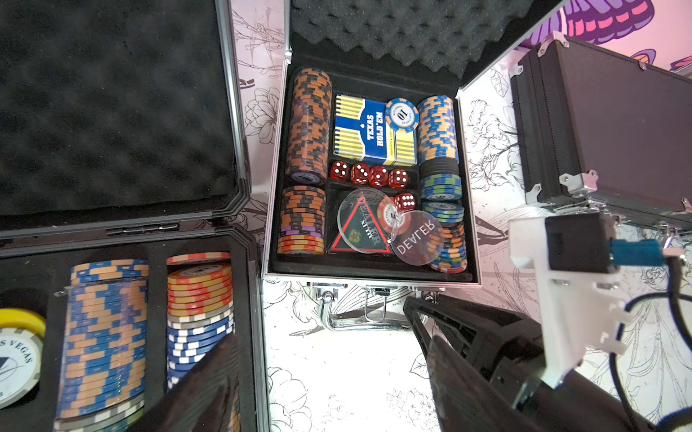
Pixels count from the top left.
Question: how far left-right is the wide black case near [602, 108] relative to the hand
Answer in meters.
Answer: 0.317 right

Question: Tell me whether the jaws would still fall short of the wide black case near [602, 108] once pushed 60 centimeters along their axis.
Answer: no

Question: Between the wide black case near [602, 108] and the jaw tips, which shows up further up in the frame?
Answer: the wide black case near [602, 108]

